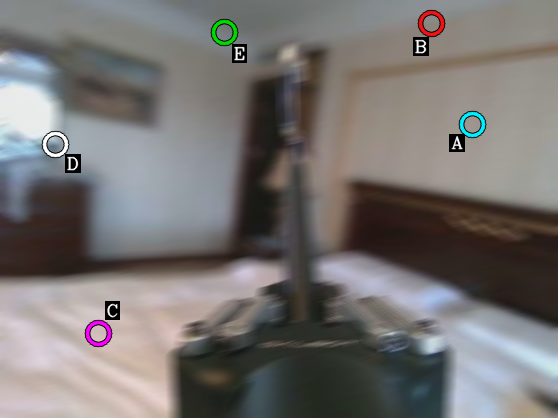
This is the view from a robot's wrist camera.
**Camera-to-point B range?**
2.20 meters

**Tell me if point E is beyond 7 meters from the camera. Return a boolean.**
false

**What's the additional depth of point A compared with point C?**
0.87 meters

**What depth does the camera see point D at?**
2.92 meters

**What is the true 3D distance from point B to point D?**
3.06 meters

